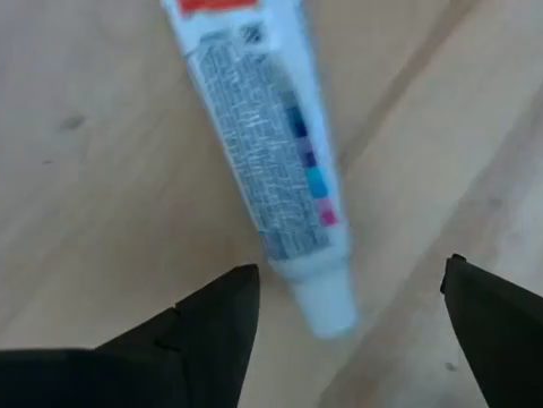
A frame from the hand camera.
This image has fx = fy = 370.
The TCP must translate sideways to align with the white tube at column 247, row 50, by 2.8 centimetres left.
